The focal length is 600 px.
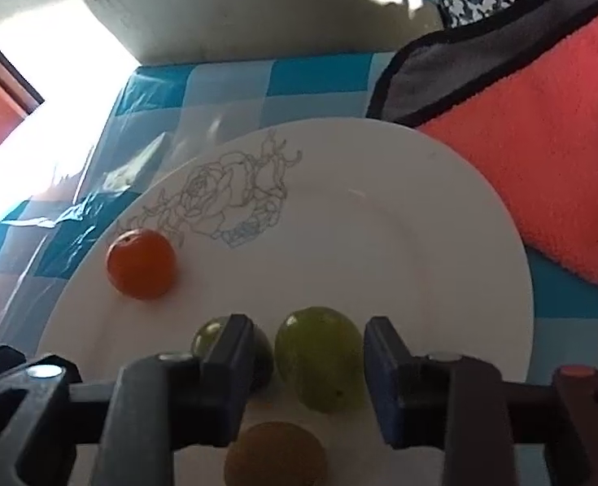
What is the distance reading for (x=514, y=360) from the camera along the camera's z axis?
0.528 ft

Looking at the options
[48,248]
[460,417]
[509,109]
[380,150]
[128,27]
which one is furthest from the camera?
[128,27]

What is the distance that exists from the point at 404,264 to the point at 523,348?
5.8 centimetres

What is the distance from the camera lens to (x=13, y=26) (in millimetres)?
378

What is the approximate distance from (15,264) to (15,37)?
0.177 meters

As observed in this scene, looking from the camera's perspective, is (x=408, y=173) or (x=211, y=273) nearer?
(x=408, y=173)

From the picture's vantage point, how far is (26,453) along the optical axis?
0.068 m

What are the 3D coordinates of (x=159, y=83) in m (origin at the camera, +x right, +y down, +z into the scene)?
(-0.085, -0.096, 0.352)

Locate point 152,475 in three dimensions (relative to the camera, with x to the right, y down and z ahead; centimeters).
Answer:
(-1.7, 2.8, 6.6)

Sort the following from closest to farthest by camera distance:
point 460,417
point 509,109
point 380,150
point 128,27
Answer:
1. point 460,417
2. point 509,109
3. point 380,150
4. point 128,27

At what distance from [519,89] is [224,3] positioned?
0.167 m

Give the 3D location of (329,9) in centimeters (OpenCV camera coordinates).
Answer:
(1.5, -11.5, 28.3)

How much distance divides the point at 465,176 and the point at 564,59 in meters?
0.058

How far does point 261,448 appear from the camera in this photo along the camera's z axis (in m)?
0.168

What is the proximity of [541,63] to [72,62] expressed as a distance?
31.7cm

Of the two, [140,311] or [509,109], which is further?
[140,311]

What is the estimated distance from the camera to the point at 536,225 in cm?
19.1

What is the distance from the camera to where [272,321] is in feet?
0.736

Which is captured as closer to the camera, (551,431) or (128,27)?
(551,431)

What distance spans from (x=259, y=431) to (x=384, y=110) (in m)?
0.150

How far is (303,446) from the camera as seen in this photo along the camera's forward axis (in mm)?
167

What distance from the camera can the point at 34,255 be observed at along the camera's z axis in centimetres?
32.4

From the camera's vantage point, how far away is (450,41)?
254mm
